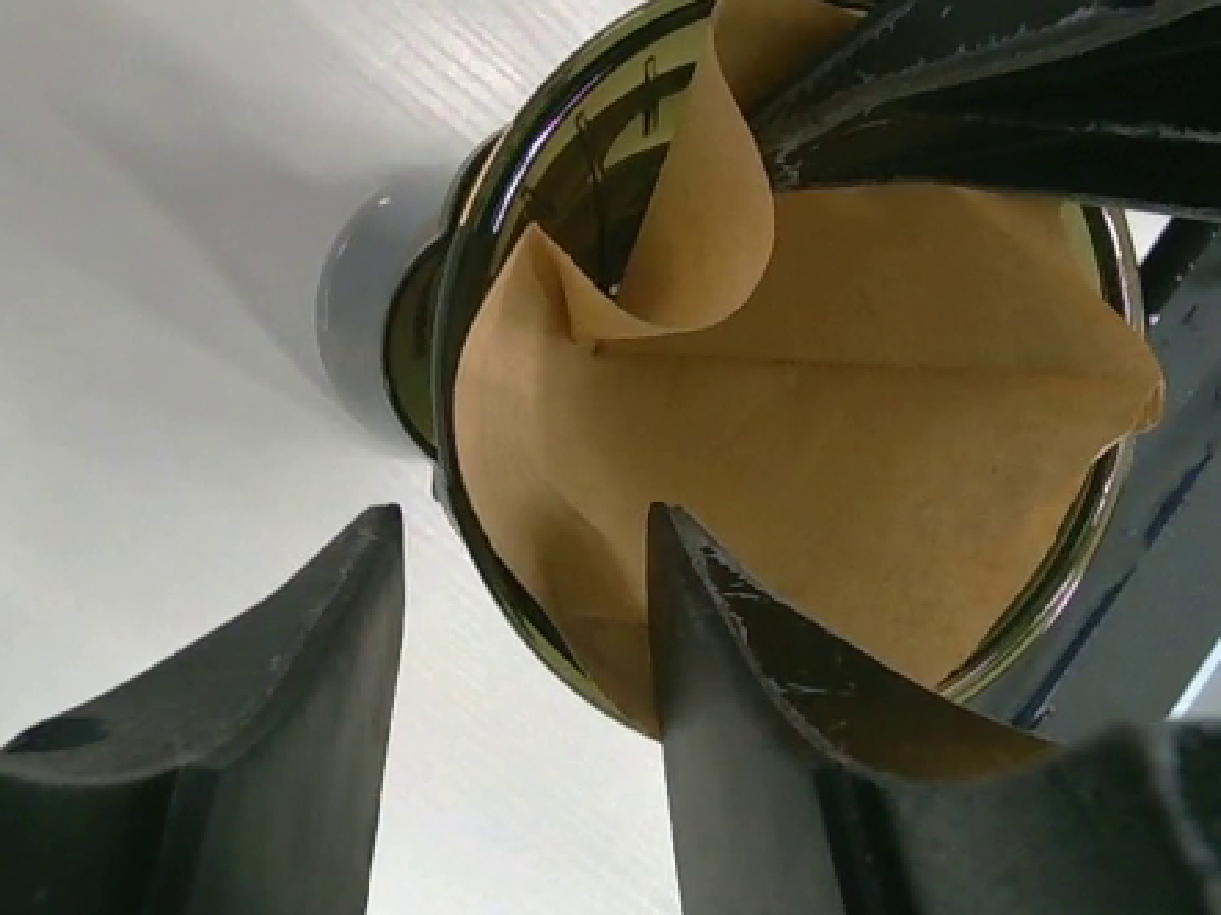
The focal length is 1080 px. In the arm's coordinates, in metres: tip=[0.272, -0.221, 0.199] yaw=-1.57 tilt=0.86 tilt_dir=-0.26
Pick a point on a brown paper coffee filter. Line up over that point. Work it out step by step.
Brown paper coffee filter: at (877, 384)
Spot straight below the gripper: (520, 521)
Offset right in the picture ≈ 0.055 m
Offset up in the picture ≈ 0.018 m
Picture right, in the arm's axes = (cos(yaw), sin(yaw)) = (cos(-1.57), sin(-1.57)) = (0.001, -1.000)
Picture up, in the arm's axes = (-sin(yaw), cos(yaw)) = (1.000, 0.001)
Move = offset right × picture right + offset up × picture up = 0.055 × (0.001, -1.000) + 0.018 × (1.000, 0.001) = (0.018, -0.055) m
Goal = tip + move = (0.272, -0.221) + (0.018, -0.055) = (0.290, -0.276) m
Distance to move = √(0.018² + (-0.055)²) = 0.058 m
Lined up to begin with (within 0.02 m)? 0.058 ≥ 0.02, so no
